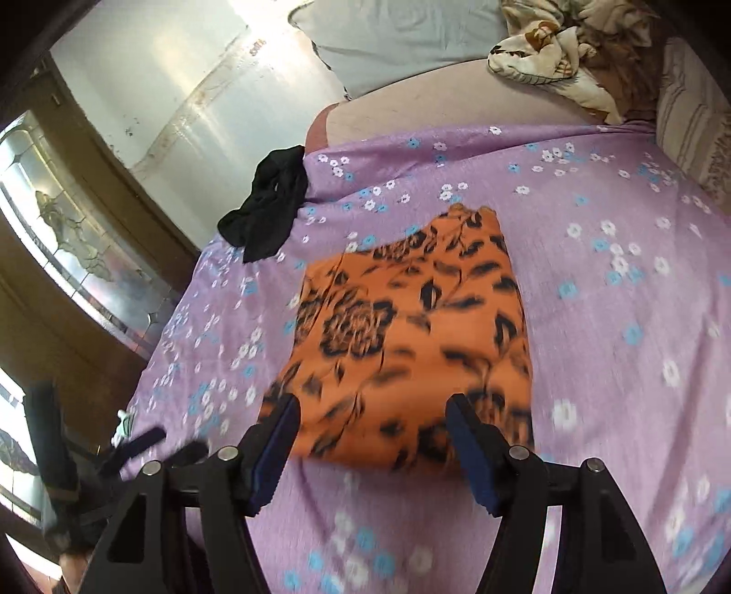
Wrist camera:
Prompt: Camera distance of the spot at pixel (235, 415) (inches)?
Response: Approx. 13.2 inches.

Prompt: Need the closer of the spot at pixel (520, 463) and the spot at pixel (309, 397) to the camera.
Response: The spot at pixel (520, 463).

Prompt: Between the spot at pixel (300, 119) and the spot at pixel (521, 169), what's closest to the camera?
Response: The spot at pixel (521, 169).

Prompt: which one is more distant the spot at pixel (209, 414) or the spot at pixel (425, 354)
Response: The spot at pixel (209, 414).

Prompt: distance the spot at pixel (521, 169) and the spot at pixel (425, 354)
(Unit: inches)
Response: Approx. 15.8 inches.

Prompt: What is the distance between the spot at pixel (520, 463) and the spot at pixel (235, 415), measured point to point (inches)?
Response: Approx. 14.2 inches.

